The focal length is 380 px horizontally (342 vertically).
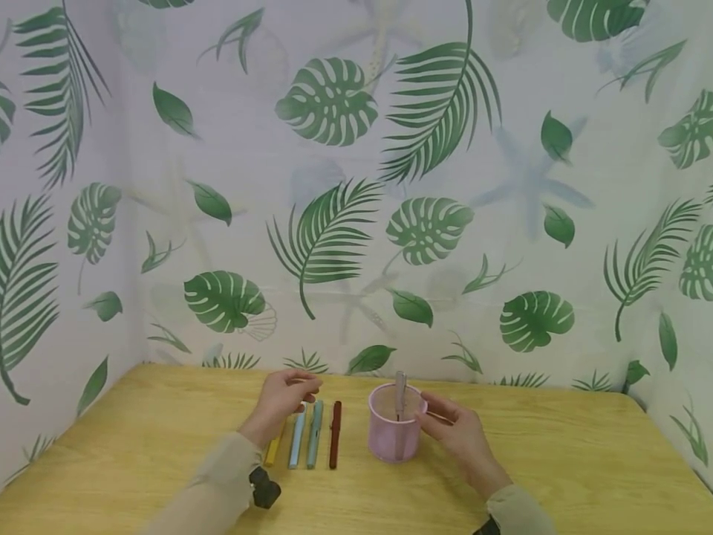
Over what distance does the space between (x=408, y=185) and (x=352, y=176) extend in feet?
0.297

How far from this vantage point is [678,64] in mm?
502

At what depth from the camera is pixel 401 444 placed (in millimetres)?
597

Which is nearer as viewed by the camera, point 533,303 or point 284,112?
point 284,112

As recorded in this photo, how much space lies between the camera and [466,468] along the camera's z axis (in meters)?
0.480

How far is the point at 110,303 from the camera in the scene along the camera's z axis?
27.02 inches

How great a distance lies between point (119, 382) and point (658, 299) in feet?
3.321

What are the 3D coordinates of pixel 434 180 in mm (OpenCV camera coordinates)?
(125, -154, 608)

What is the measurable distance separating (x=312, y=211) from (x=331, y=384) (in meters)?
0.371

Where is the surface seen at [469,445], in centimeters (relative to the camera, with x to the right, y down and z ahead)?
(14.7, 25.5, 49.0)

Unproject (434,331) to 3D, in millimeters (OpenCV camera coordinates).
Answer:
(150, 135, 723)

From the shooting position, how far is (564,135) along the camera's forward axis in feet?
1.867

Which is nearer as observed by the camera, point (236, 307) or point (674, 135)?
point (674, 135)

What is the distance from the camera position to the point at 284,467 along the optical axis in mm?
577

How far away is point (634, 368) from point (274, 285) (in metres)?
0.727

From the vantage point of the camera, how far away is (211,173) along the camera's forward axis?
2.079 ft

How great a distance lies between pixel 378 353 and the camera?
755 millimetres

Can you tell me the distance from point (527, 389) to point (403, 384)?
1.009ft

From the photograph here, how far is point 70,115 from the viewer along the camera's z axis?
0.524 metres

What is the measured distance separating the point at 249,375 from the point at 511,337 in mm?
520

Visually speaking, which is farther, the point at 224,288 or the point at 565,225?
the point at 224,288
